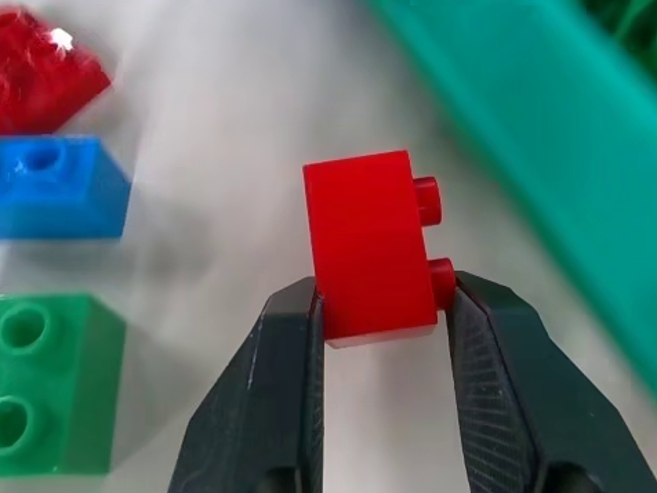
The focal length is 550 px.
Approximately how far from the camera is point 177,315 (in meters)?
0.128

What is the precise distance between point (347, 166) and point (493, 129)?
0.090 feet

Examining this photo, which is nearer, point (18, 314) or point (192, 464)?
point (192, 464)

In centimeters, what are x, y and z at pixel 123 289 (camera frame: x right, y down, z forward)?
(-4.9, 1.0, 13.2)

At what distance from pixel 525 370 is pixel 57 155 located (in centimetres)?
10.8

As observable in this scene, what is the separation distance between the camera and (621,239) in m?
0.081

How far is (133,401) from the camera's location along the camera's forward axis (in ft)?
0.397

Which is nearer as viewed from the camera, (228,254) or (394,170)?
(394,170)

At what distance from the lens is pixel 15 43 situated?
0.478 ft

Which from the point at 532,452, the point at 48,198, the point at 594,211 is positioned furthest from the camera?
the point at 48,198

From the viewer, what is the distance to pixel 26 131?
14.5 cm

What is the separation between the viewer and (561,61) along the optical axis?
0.278 ft

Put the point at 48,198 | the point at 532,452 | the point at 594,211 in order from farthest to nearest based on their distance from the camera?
the point at 48,198, the point at 594,211, the point at 532,452

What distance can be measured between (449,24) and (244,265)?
0.070m

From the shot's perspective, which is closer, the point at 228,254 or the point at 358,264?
the point at 358,264

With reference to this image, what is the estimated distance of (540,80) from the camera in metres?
0.088

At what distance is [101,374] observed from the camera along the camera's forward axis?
0.373ft

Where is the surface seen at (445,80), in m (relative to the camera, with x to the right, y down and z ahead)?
(0.022, -0.032, 0.103)

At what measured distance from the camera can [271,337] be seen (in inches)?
2.97

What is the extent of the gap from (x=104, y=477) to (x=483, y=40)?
114mm

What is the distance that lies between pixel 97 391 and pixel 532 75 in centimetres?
10.1

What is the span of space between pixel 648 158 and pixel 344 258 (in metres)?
0.049

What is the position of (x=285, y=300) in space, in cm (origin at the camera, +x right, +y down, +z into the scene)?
(-0.7, 0.8, 8.7)
